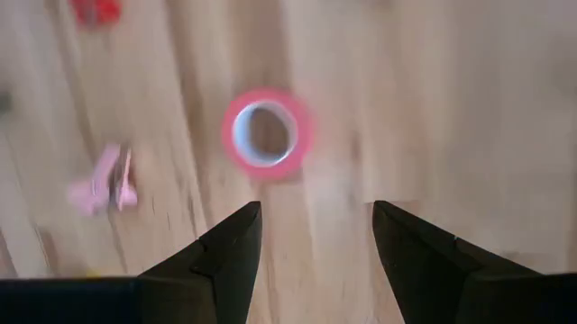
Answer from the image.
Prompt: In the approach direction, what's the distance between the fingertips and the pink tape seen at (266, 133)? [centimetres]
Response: I'd say 11.5 cm.

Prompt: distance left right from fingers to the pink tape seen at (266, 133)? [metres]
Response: Close to 0.031 m to the left.

